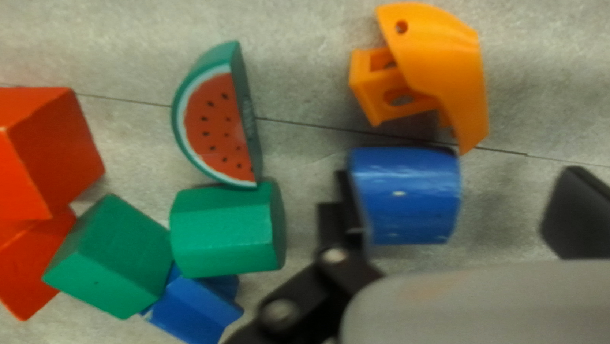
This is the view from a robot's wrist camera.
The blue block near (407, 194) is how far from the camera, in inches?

6 inches

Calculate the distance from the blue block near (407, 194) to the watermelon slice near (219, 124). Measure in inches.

3 inches

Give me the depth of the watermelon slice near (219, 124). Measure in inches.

5 inches

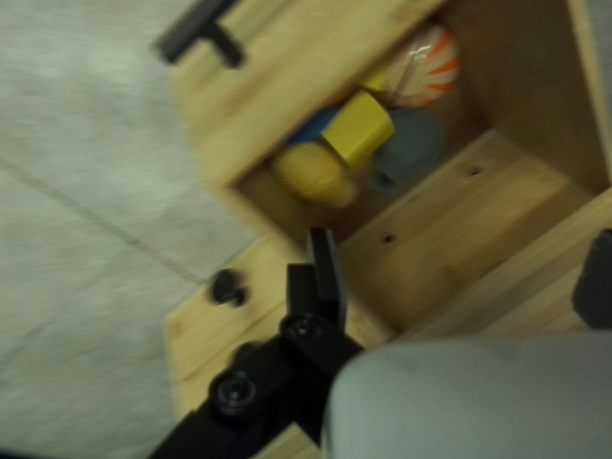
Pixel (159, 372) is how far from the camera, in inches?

18 inches

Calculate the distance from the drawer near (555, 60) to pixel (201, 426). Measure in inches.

8 inches

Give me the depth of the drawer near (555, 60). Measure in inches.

8 inches

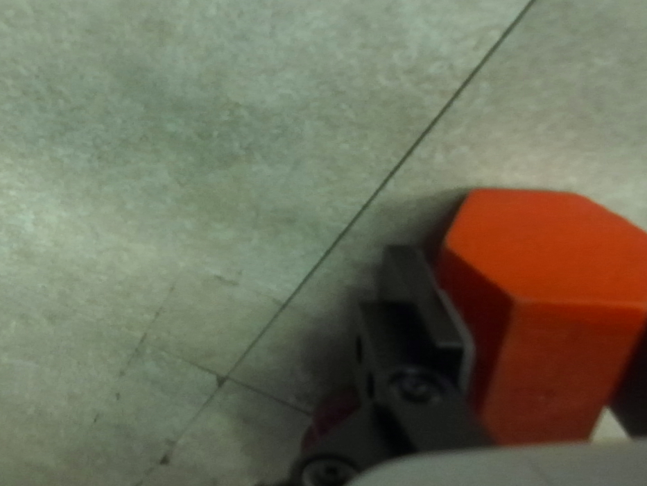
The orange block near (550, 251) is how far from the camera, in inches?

6 inches

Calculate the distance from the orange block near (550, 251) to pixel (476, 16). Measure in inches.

2 inches

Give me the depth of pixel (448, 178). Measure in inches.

6 inches

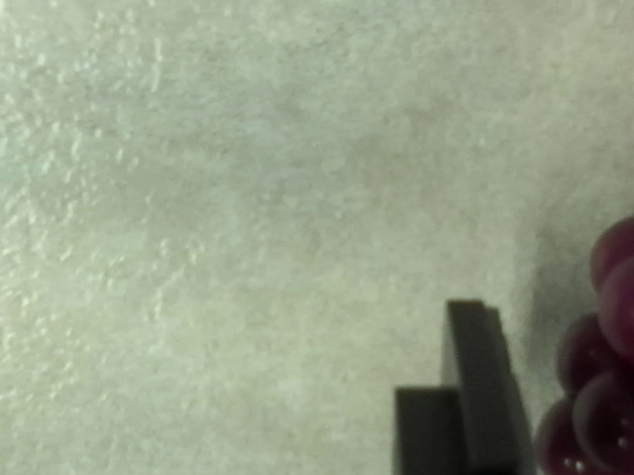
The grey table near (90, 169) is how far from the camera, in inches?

7 inches

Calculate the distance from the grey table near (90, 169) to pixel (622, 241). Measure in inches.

3 inches

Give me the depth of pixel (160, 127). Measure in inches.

7 inches

